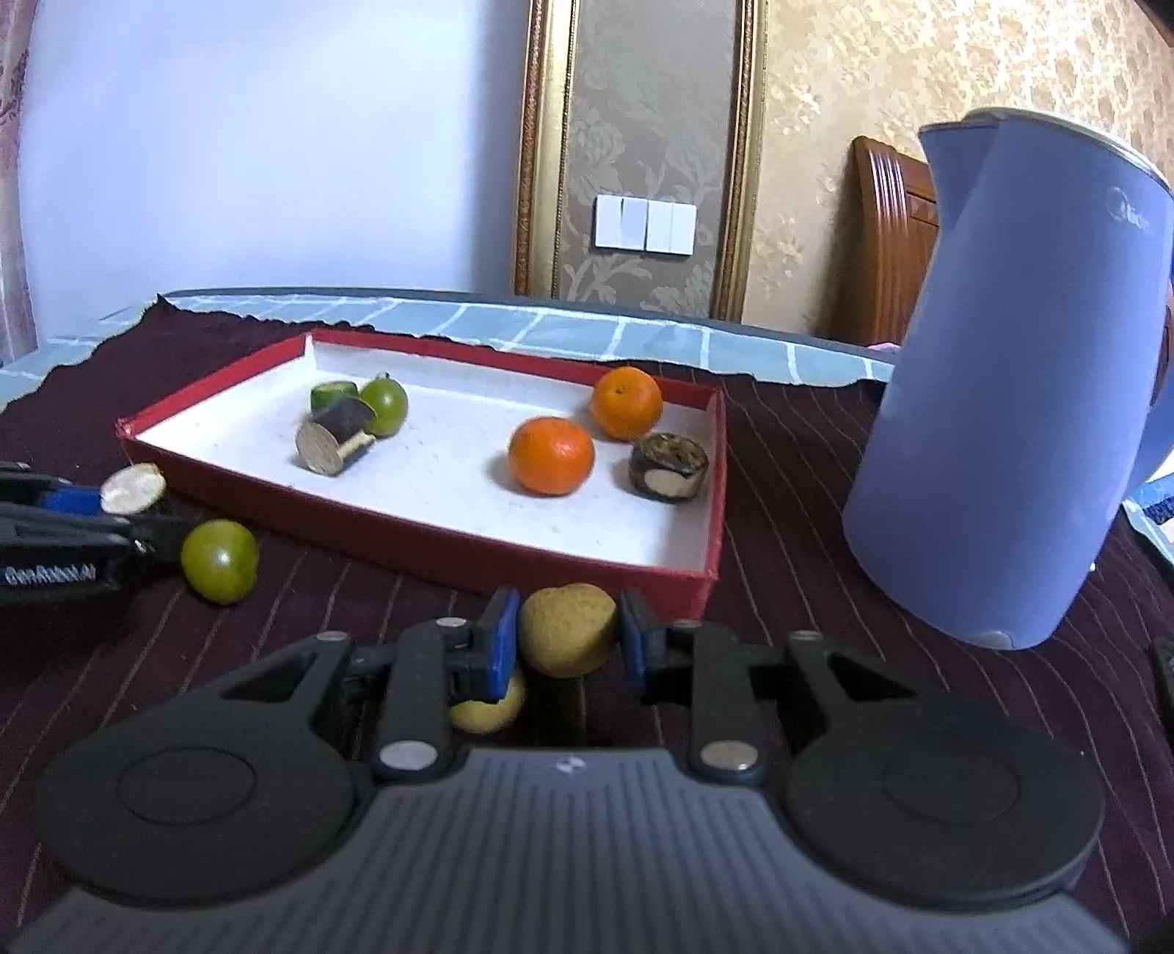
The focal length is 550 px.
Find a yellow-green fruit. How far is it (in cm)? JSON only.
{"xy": [564, 624], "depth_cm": 12.7}
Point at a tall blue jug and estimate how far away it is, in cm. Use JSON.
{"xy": [1017, 425], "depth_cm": 15.9}
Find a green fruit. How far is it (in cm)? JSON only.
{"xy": [221, 555], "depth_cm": 18.0}
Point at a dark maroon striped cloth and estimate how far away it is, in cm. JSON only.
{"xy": [780, 555], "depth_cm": 24.2}
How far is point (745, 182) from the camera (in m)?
0.828
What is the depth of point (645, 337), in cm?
54.0
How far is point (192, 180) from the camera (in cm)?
80.3
